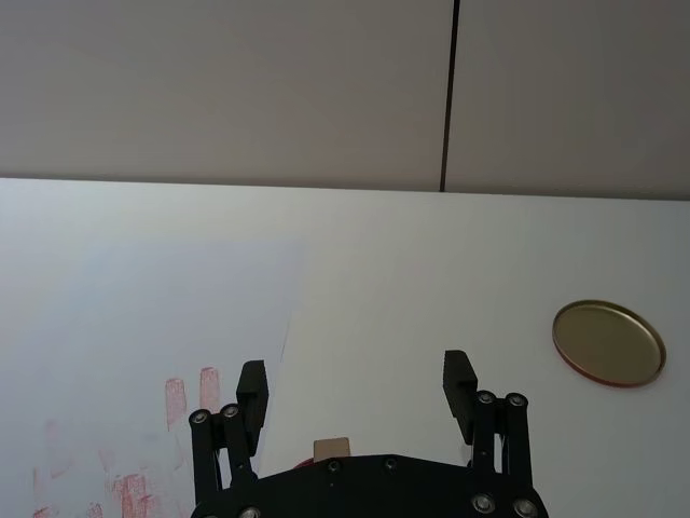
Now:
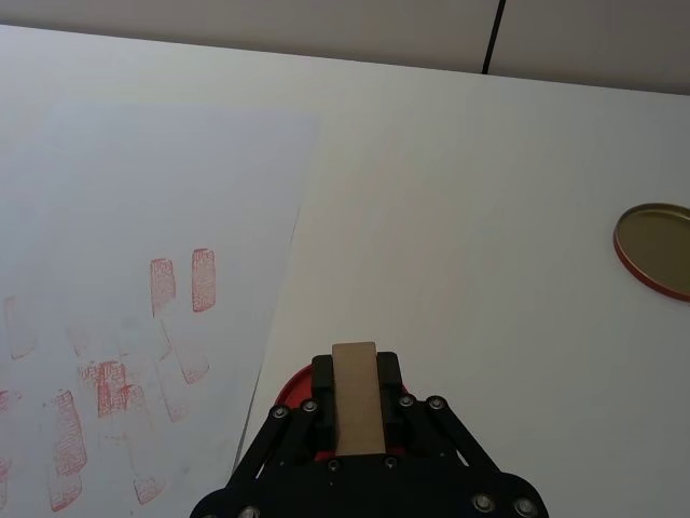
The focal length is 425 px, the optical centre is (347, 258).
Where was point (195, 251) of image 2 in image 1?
[203, 370]
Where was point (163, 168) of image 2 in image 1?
[175, 298]
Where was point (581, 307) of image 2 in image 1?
[529, 398]
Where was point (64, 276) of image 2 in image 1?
[94, 400]
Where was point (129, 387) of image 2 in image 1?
[148, 497]
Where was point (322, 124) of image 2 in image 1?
[306, 249]
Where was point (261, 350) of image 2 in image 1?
[259, 455]
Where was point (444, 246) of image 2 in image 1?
[410, 351]
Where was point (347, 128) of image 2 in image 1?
[327, 251]
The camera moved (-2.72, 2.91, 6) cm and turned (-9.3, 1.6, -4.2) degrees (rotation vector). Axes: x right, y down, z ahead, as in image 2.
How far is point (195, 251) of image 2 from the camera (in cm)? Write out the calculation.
Same point in image 1: (203, 370)
Lens distortion: small
With the camera's turn undone = (203, 370) rotated by (9.3, -1.6, 4.2) degrees = (188, 288)
Parallax in y = 288 − 251 = 37 px
Pixels from centre = 288 − 258 = 30 px
Depth = (focal length × move down − pixels from centre × move ahead) / parallax = (425 × 2.91 − 30 × 6) / 37 = (1236.75 − 180) / 37 = 1056.75 / 37 = 28.6 cm
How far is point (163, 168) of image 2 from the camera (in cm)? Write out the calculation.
Same point in image 1: (175, 298)
Lens distortion: small
With the camera's turn undone = (175, 298) rotated by (9.3, -1.6, 4.2) degrees = (161, 216)
Parallax in y = 216 − 168 = 48 px
Pixels from centre = 216 − 258 = -42 px
Depth = (focal length × move down − pixels from centre × move ahead) / parallax = (425 × 2.91 − (-42) × 6) / 48 = (1236.75 − (-252)) / 48 = 1488.75 / 48 = 31.0 cm
